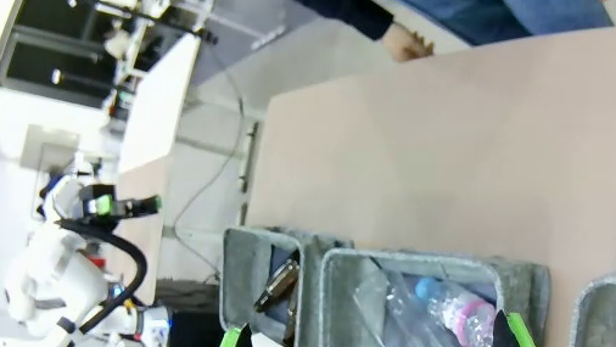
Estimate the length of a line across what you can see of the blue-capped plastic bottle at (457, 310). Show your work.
Physical size ≈ 5.0 cm
Opposite edges: (448, 329), (468, 291)
Apparent size = √((468 - 448)² + (329 - 291)²) = 43 px
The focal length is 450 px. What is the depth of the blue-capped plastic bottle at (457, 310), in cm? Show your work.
Depth = focal length · physical size / apparent size = 450 · 5.0 / 43 = 52.3 cm
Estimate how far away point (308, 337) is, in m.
0.688
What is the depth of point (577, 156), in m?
0.468
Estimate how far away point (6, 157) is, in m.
3.897
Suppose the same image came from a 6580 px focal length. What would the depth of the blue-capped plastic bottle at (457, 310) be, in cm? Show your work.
Depth = focal length · physical size / apparent size = 6580 · 5.0 / 43 = 765.1 cm
